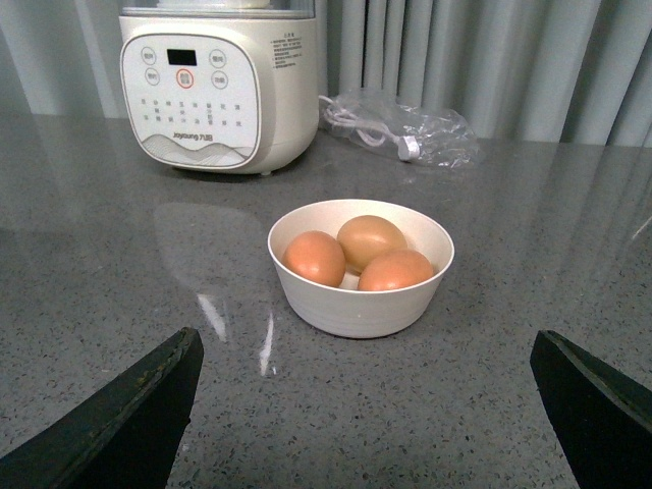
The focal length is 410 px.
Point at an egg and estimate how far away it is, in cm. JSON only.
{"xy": [313, 255], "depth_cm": 25.9}
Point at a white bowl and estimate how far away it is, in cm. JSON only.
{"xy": [344, 311], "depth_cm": 22.6}
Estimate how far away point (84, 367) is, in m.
0.226
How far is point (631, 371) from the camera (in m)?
0.231
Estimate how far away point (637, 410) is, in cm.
7.1
